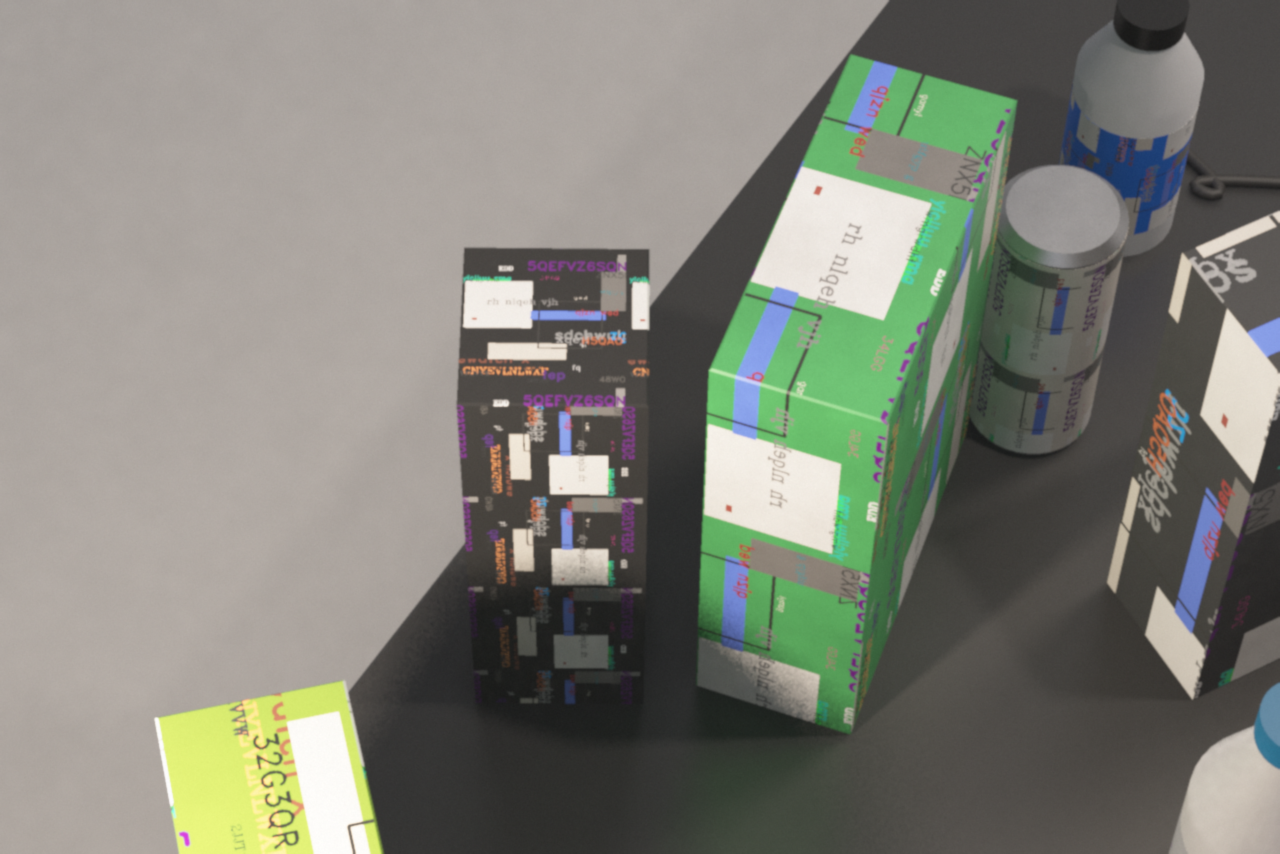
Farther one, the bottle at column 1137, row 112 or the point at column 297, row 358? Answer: the point at column 297, row 358
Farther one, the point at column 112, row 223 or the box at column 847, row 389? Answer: the point at column 112, row 223
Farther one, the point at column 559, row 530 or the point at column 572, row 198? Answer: the point at column 572, row 198
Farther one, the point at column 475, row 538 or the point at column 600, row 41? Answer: the point at column 600, row 41
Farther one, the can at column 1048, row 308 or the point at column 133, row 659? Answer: the point at column 133, row 659
